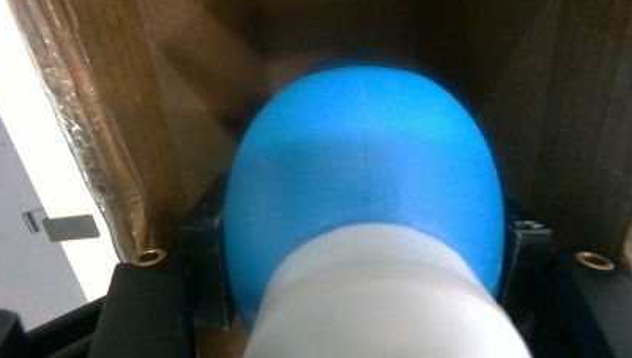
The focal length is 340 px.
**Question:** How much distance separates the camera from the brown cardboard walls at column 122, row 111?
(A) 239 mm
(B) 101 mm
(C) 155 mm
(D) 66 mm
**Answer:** D

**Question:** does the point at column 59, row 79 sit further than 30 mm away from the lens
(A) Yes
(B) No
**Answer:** A

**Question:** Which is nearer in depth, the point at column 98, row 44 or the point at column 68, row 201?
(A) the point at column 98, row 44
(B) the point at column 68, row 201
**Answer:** A

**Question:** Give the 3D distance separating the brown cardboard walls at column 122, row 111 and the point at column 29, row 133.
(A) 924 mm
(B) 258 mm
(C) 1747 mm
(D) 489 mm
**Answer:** B

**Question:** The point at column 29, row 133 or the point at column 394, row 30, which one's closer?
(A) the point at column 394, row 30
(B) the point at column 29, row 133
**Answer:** A

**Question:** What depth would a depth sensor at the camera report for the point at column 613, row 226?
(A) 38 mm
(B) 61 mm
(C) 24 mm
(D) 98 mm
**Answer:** B

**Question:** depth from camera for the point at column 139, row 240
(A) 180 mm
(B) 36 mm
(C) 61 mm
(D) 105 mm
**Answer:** C

